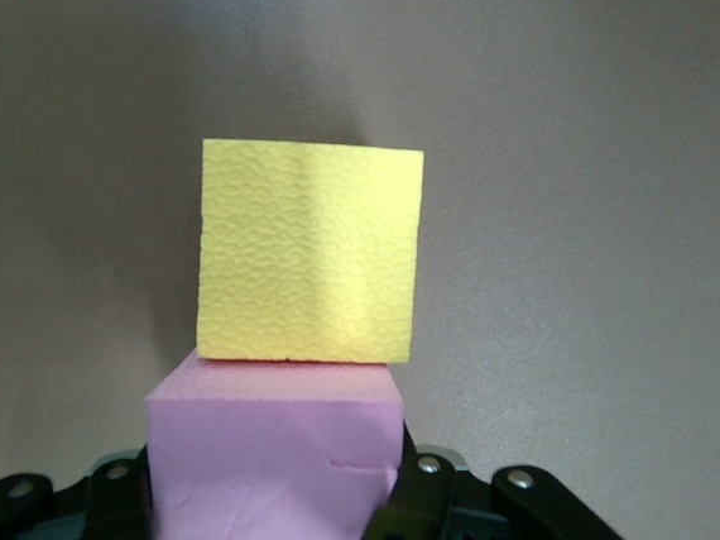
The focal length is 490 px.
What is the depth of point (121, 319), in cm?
20.2
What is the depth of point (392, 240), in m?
0.137
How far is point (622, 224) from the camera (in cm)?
19.0
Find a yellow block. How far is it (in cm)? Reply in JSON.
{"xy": [308, 239], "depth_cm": 13.7}
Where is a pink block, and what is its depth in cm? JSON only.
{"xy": [267, 450], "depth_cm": 10.7}
